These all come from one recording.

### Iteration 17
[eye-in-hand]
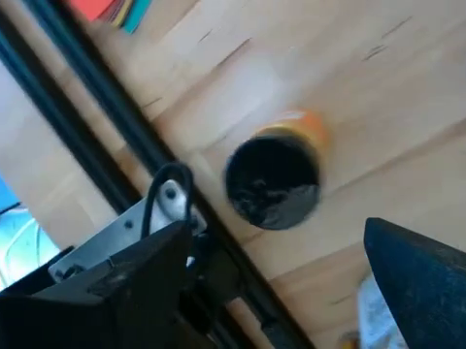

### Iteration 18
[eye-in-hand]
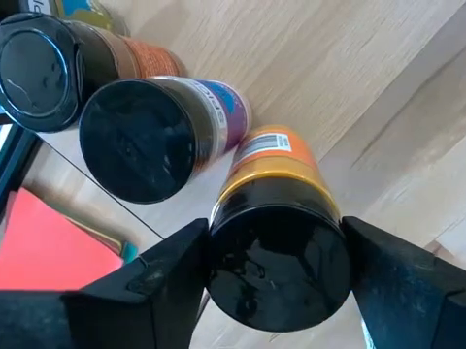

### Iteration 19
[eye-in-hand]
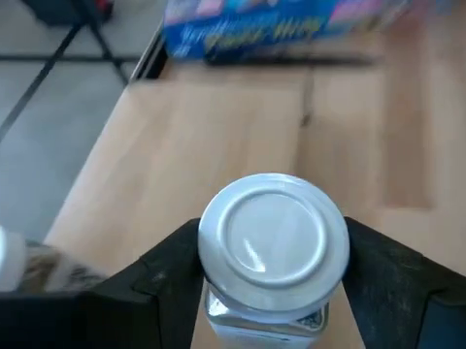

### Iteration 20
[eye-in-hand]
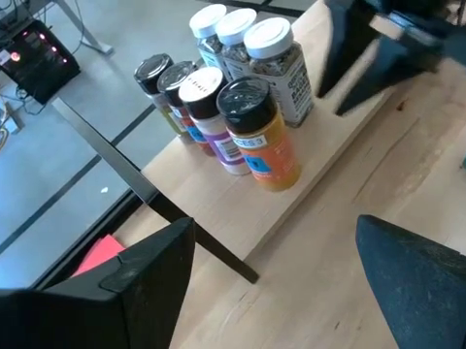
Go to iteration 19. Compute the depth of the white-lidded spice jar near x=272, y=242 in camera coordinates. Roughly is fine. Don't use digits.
Eight centimetres.
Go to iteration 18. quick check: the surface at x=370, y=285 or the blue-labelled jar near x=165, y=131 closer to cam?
The surface at x=370, y=285.
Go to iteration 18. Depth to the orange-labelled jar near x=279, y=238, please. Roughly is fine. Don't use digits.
Eight centimetres.
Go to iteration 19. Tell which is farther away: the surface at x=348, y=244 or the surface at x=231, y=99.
The surface at x=231, y=99.
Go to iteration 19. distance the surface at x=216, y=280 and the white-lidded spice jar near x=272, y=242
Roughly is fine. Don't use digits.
Two centimetres.
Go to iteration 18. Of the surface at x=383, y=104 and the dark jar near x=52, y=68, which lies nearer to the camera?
The dark jar near x=52, y=68.
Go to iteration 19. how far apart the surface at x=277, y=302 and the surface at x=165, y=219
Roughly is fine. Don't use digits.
Nineteen centimetres.
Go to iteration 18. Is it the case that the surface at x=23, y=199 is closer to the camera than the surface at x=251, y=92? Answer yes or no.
No.
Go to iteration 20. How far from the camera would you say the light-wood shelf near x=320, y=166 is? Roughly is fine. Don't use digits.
Thirty-one centimetres.
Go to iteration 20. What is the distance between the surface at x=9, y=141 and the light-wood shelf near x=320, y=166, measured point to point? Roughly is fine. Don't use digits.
Two hundred eighty-seven centimetres.
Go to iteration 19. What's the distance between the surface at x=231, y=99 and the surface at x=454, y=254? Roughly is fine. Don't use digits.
Twenty-three centimetres.
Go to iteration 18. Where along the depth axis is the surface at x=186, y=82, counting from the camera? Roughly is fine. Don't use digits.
Twelve centimetres.
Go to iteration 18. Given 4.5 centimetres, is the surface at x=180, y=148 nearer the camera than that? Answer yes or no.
No.
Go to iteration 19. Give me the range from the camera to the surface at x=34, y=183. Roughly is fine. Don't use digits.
One hundred fifty centimetres.
